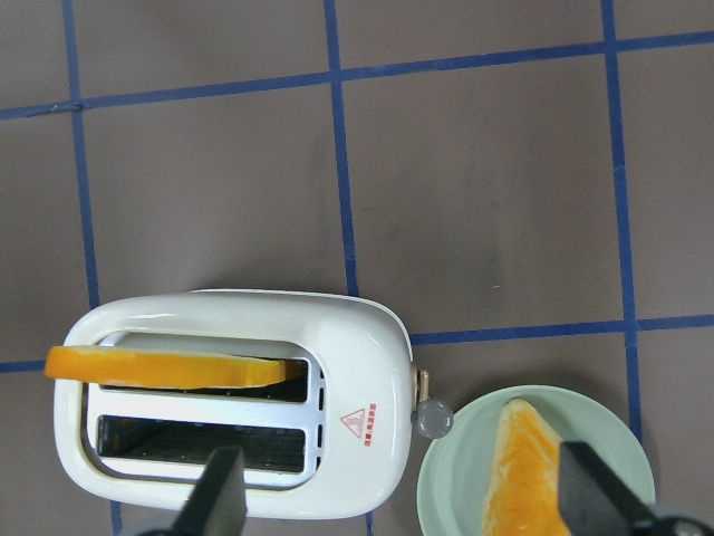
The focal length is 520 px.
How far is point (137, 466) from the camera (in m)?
0.321
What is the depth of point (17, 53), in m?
0.485
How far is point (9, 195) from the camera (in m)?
0.491
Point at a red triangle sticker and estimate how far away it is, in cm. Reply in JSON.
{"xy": [353, 419], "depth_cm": 30.5}
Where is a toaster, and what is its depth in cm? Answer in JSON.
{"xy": [324, 436], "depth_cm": 31.0}
